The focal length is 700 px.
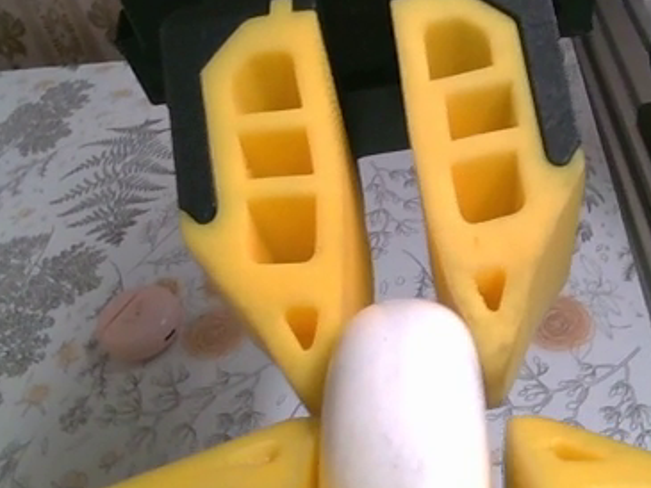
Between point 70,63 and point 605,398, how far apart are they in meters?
0.673

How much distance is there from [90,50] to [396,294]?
1.700 feet

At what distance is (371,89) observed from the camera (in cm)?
15.5

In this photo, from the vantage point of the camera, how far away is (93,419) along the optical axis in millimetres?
406

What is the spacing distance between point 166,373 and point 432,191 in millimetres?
344

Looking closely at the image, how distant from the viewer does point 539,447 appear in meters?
0.077

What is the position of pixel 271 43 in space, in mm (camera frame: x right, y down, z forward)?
(-9, -32, 112)

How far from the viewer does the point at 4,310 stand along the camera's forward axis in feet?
1.582

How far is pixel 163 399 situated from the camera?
16.01 inches

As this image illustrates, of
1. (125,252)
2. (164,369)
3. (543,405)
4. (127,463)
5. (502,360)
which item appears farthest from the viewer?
(125,252)

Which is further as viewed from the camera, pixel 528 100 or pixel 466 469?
pixel 528 100

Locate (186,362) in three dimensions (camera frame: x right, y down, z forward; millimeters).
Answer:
(-80, 68, 422)

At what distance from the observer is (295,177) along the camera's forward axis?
107 millimetres

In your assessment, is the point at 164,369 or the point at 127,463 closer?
the point at 127,463

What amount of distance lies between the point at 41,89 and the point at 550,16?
2.220ft

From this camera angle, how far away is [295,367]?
101mm

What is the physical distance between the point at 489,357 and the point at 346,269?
0.96 inches

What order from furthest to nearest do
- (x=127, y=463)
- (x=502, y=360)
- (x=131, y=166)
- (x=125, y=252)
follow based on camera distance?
1. (x=131, y=166)
2. (x=125, y=252)
3. (x=127, y=463)
4. (x=502, y=360)

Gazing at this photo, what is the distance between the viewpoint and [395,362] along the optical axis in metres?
0.081

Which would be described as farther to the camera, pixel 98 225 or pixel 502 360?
pixel 98 225

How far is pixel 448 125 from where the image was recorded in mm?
109

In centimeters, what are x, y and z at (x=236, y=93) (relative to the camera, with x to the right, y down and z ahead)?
(-1.4, -2.4, 11.2)

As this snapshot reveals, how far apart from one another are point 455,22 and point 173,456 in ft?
1.055
